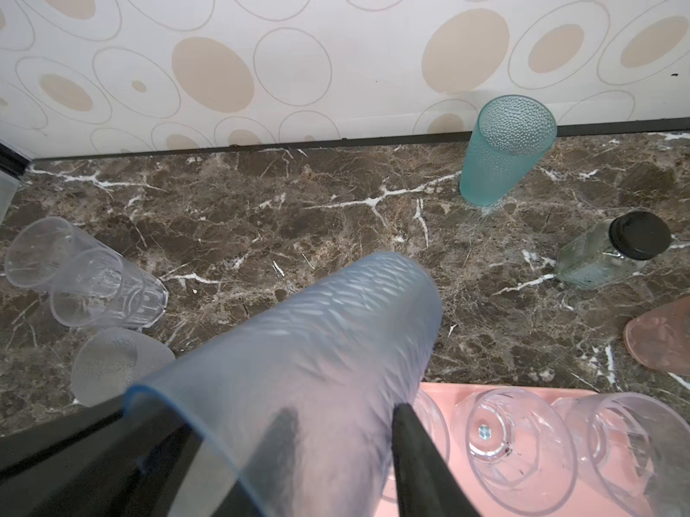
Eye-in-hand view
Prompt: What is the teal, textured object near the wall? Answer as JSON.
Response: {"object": "cup"}

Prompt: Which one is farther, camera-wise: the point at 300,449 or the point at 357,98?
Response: point at 357,98

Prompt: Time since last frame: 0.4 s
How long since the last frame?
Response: 0.4 s

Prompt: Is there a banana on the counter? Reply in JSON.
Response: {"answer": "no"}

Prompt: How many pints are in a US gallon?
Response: 8 pints

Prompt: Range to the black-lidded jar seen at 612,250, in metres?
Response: 0.279

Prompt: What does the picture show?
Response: A gripper holds a translucent bluish cup over a dark marbled counter with several other cups and a small bottle, in front of a wall patterned with circles and ovals.

